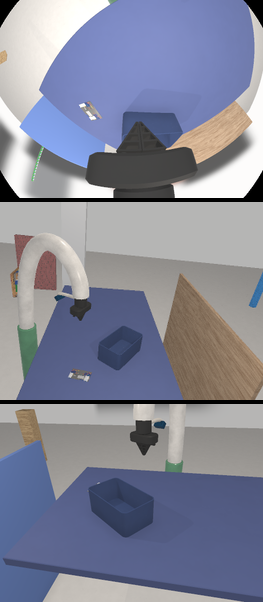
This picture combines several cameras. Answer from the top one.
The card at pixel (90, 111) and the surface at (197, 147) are 76.9 cm apart.
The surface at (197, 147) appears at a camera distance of 52.7 cm.
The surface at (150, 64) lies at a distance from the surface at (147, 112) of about 16.8 cm.
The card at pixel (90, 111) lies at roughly 30.6 cm from the camera.
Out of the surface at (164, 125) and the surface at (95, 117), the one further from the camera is the surface at (95, 117).
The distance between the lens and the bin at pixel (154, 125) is 27.6 cm.
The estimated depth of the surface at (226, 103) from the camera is 32.8 cm.
